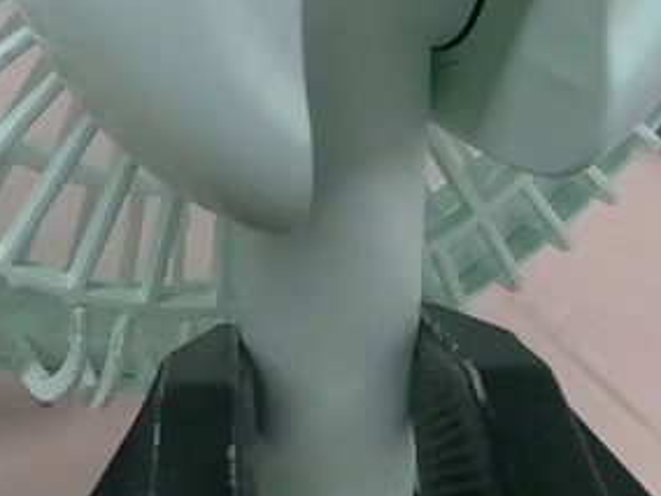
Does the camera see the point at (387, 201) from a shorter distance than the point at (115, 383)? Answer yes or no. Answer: Yes.
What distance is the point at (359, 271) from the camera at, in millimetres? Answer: About 81 mm.
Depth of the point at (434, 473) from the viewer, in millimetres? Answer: About 81 mm.
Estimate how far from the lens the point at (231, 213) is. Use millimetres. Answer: About 64 mm.
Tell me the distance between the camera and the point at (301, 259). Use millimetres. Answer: About 79 mm.
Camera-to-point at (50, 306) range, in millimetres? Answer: About 96 mm.
